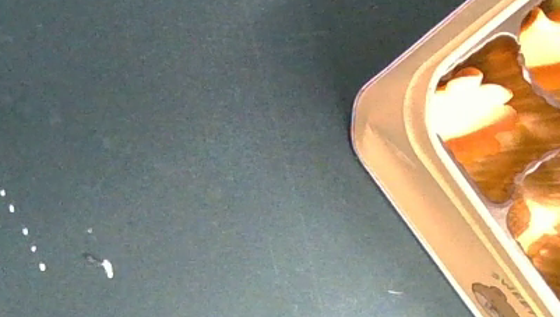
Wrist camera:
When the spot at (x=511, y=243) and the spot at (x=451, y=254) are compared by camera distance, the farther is the spot at (x=451, y=254).
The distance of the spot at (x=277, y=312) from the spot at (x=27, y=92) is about 0.112 metres.
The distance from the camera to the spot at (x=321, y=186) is 0.223 metres.
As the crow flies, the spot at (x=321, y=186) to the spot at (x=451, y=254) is 0.053 metres.
